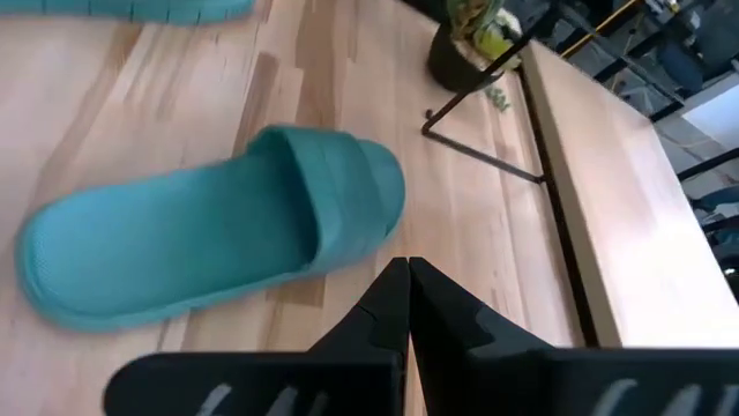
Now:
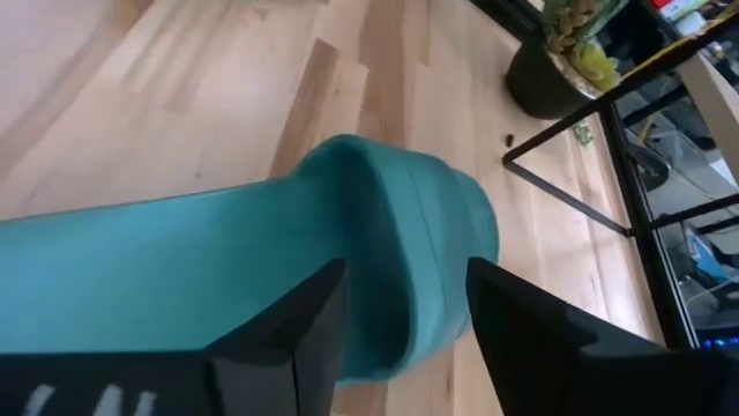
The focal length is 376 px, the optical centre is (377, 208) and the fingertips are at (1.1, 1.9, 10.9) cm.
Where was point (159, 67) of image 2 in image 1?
[147, 89]
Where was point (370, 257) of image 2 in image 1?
[298, 201]
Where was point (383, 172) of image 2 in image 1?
[300, 146]
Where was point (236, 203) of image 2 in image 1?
[209, 175]
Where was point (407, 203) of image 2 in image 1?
[315, 165]
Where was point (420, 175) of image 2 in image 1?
[329, 147]
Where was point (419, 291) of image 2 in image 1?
[322, 216]
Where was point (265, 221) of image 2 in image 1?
[228, 184]
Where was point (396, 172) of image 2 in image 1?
[310, 146]
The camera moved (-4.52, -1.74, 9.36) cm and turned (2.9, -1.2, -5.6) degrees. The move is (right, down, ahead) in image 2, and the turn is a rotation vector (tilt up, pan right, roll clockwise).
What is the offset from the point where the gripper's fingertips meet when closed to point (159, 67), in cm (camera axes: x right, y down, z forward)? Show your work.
Match in image 1: (147, 89)
Lens distortion: small
With the camera's turn undone = (147, 89) rotated by (-2.9, 1.2, 5.6) degrees = (173, 90)
Parallax in y = 90 - 67 = 23 px
Pixels from centre = 90 - 208 = -118 px
Depth = (focal length * move down - pixels from centre * move ahead) / parallax = (376 * (-1.74) - (-118) * 9.36) / 23 = (-654.24 - (-1104.48)) / 23 = 450.24 / 23 = 19.6 cm
Right of the camera ≈ -11.5 cm
Down from the camera ≈ -7.5 cm
From the fingertips = (right, down, depth) - fingertips = (-11.5, -7.5, 19.6) - (1.1, 1.9, 10.9) = (-12.6, -9.4, 8.7) cm
Between the fingers? no
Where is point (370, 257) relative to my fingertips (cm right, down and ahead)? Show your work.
Match in image 1: (298, 201)
Lens distortion: small
With the camera's turn undone = (298, 201) rotated by (-2.9, 1.2, 5.6) degrees = (306, 213)
Parallax in x = 306 - 370 = -64 px
Pixels from centre = 306 - 377 = -71 px
Depth = (focal length * move right - pixels from centre * move ahead) / parallax = (376 * (-4.52) - (-71) * 9.36) / (-64) = (-1699.52 - (-664.56)) / (-64) = -1034.96 / (-64) = 16.2 cm
Right of the camera = (x - centre x) * depth / focal length = (370 - 377) * 16.2 / 376 = -0.3 cm
Down from the camera = (y - centre y) * depth / focal length = (257 - 208) * 16.2 / 376 = 2.1 cm
From the fingertips = (right, down, depth) - fingertips = (-0.3, 2.1, 16.2) - (1.1, 1.9, 10.9) = (-1.4, 0.2, 5.3) cm
Between the fingers? no
